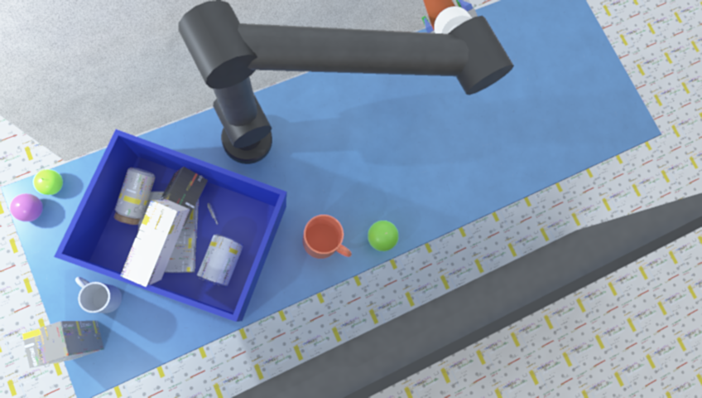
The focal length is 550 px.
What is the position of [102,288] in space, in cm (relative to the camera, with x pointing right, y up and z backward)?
(-58.7, -21.0, -128.7)

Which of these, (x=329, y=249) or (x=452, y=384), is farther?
(x=452, y=384)

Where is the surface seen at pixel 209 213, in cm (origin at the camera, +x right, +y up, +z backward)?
(-35.2, -3.6, -135.4)

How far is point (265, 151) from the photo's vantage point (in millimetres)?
1372

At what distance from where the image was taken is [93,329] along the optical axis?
123.4cm

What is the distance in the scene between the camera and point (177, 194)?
1.25 metres

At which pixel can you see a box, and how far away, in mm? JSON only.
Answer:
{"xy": [62, 342], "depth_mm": 1058}

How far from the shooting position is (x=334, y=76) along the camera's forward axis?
1473 mm

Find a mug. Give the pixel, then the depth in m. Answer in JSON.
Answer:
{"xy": [98, 296], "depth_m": 1.282}

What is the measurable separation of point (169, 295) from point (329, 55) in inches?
23.82

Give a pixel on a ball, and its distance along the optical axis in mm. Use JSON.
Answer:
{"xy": [26, 207], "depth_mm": 1248}

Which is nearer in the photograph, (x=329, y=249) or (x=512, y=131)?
(x=329, y=249)

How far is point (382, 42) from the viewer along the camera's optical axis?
92.7 centimetres

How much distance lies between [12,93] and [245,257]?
79.2 centimetres

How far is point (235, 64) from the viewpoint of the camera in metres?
0.87

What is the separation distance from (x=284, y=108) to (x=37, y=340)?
0.77 meters

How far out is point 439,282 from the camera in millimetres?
2070

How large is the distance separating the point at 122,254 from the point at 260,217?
1.110 ft

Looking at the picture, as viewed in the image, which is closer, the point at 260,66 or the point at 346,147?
the point at 260,66

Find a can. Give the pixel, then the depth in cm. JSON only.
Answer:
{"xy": [220, 260], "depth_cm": 126.1}

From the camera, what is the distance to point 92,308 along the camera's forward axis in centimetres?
124.6
